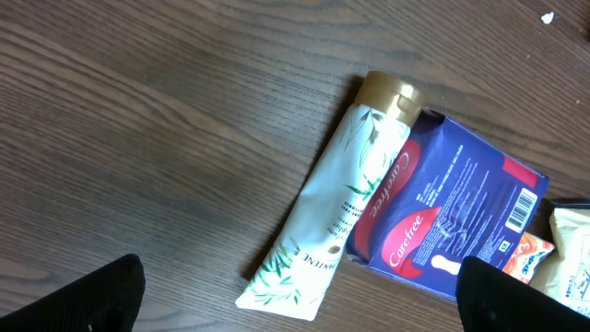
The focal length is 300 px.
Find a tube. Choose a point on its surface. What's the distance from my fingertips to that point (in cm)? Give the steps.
Where the fingertips would meet: at (293, 273), depth: about 9.5 cm
Tube: at (289, 282), depth: about 23.1 cm
Forward = object depth - fingertip depth = 23.1 - 9.5 = 13.6 cm
Right of the fingertips: about -0.4 cm
Down from the fingertips: about 5.5 cm
Total distance = sqrt(forward^2 + right^2 + down^2) = sqrt(13.6^2 + (-0.4)^2 + 5.5^2) = 14.7 cm
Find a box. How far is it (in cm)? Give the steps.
Pixel: (455, 199)
Edges: (409, 282), (490, 144)
Size in the image = sqrt((490 - 409)^2 + (282 - 144)^2) = 160 px
Real size: about 11.7 cm
Depth = focal length * real size / size in the image = 300 * 11.7 / 160 = 21.9 cm
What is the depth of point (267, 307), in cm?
24.3
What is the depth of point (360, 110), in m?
0.21
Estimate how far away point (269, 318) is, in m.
0.27
